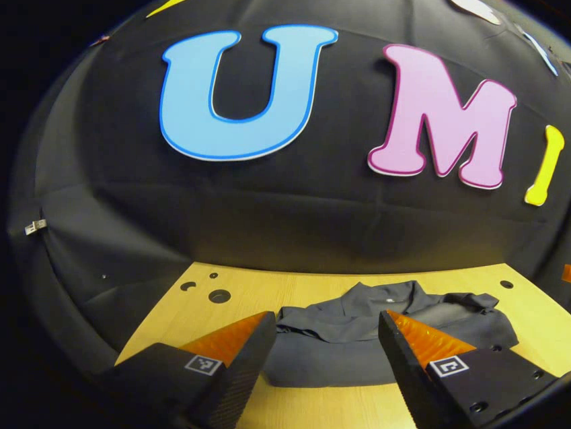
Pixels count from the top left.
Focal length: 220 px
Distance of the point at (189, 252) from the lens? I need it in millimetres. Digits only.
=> 556
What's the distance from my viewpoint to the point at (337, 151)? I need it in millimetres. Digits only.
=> 353
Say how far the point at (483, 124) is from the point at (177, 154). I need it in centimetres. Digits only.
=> 63
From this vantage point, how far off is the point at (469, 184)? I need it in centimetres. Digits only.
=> 33
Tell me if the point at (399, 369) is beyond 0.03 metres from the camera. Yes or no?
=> Yes
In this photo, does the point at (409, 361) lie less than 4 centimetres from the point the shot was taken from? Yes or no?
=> No
